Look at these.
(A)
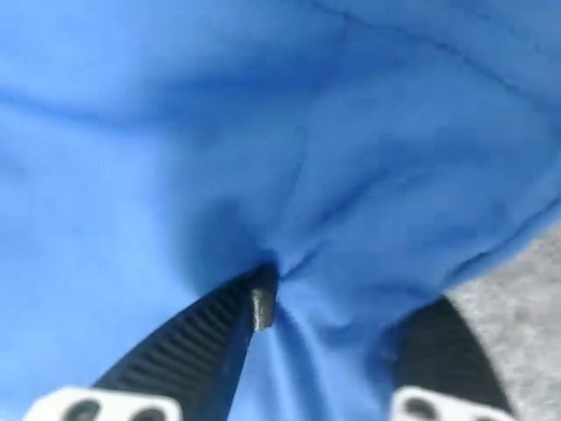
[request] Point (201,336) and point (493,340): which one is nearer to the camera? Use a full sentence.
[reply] Of point (201,336) and point (493,340), the shallower in depth is point (201,336).
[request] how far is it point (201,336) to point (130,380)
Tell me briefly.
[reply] Between point (201,336) and point (130,380), the distance is 19 mm.
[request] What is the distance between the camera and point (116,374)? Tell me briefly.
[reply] From the lens, point (116,374) is about 84 mm away.
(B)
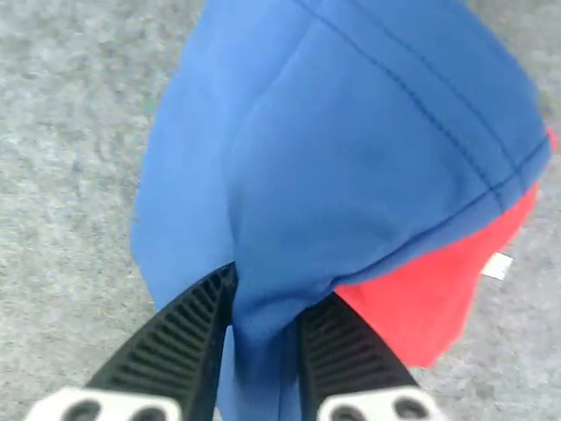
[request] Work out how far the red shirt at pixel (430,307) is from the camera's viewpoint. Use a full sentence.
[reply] The depth of the red shirt at pixel (430,307) is 218 mm.
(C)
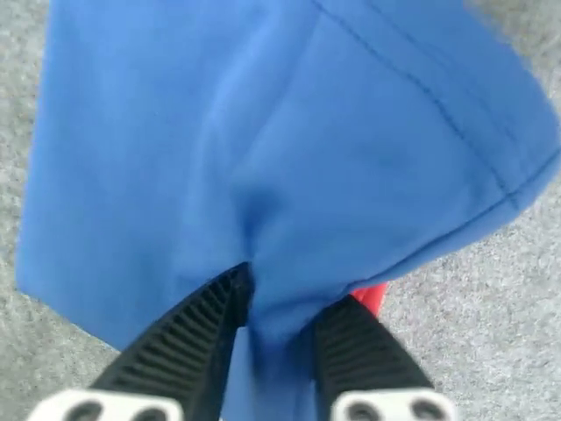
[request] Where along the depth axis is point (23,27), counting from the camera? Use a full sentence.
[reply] In this image, the depth of point (23,27) is roughly 148 mm.
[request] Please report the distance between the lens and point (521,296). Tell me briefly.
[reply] The distance between the lens and point (521,296) is 209 mm.
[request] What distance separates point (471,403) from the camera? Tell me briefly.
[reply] Measured from the camera, point (471,403) is 231 mm away.
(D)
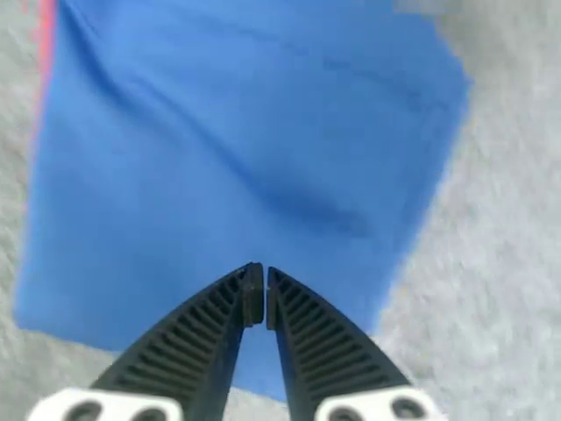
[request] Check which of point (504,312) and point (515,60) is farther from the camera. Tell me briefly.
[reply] For point (504,312) versus point (515,60), the deeper object is point (504,312).
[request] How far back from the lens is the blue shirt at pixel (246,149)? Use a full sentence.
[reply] The blue shirt at pixel (246,149) lies at roughly 184 mm from the camera.
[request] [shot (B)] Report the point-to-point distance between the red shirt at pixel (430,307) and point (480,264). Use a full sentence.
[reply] The straight-line distance between the red shirt at pixel (430,307) and point (480,264) is 35 mm.
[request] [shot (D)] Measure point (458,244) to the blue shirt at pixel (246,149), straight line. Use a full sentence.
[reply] The distance from point (458,244) to the blue shirt at pixel (246,149) is 123 mm.
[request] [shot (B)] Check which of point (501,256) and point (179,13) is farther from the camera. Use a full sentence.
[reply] Of the pair point (501,256) and point (179,13), the one farther out is point (501,256).
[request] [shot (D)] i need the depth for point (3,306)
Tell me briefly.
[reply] The distance between the lens and point (3,306) is 191 mm.
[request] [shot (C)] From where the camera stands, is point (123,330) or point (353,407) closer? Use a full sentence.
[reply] In the comparison between point (123,330) and point (353,407), the closer to the camera is point (353,407).
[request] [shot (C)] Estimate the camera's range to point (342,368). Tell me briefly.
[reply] The photo places point (342,368) at a depth of 86 mm.
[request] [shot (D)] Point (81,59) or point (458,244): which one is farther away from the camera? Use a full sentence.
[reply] Of point (81,59) and point (458,244), the more distant from the viewpoint is point (458,244).
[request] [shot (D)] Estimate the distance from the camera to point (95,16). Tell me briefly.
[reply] From the lens, point (95,16) is about 160 mm away.
